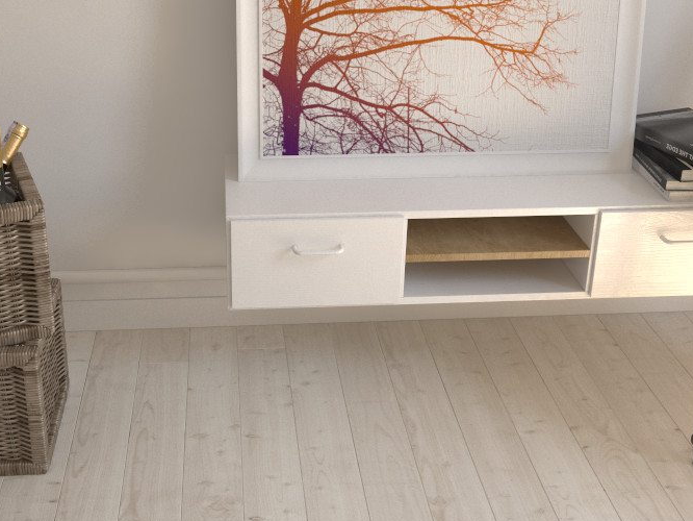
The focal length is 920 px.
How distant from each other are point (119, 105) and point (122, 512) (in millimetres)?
834

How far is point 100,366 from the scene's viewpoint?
6.88 ft

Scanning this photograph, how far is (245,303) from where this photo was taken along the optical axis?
186 centimetres

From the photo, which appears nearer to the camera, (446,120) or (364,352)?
(446,120)

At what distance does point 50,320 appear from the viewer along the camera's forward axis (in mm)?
1690

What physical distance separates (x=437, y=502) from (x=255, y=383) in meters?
0.50

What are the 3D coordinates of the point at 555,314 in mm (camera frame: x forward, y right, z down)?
(2365, 516, 127)

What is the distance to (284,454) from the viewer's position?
6.13 ft

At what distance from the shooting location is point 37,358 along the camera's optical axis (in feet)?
5.49

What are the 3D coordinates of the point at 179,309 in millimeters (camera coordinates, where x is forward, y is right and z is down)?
(2223, -401, 117)

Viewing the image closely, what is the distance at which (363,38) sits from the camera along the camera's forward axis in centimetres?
186

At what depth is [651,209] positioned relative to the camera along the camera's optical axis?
6.21 feet

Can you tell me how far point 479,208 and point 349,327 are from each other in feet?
1.86

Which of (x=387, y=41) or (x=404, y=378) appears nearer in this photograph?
(x=387, y=41)

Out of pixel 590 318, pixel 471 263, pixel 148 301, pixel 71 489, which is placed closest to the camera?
pixel 71 489

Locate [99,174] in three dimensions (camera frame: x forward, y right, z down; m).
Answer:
(2.05, -0.56, -0.19)

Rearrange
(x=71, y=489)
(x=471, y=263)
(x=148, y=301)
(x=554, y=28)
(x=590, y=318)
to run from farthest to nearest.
(x=590, y=318), (x=148, y=301), (x=471, y=263), (x=554, y=28), (x=71, y=489)

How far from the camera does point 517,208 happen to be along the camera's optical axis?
6.09ft

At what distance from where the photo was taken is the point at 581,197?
6.28 feet

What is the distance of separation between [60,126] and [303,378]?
77 cm

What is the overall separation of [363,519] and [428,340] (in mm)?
606

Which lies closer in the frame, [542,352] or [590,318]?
[542,352]

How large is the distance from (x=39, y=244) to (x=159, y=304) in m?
0.62
